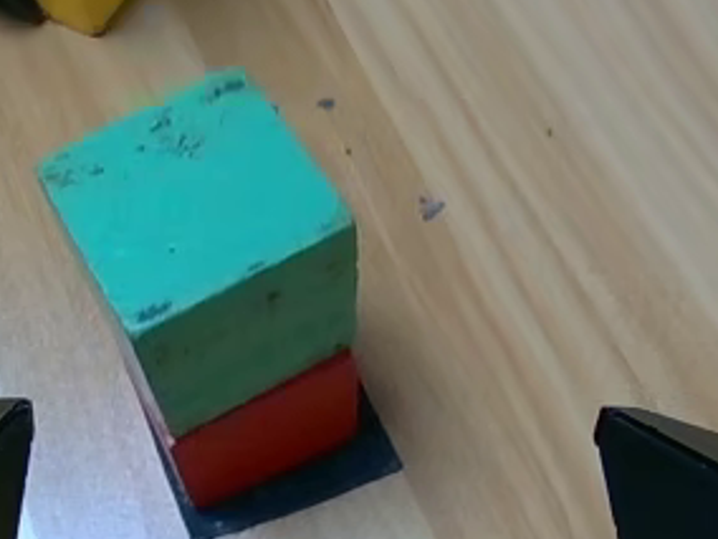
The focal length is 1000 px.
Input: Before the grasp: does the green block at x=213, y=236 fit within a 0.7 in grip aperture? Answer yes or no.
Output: No.
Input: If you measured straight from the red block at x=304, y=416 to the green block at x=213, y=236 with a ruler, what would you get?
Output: Straight line: 5.4 cm.
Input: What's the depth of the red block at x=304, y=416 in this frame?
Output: 20.5 cm from the camera.
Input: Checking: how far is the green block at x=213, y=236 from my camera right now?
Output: Somewhere near 16.4 cm.
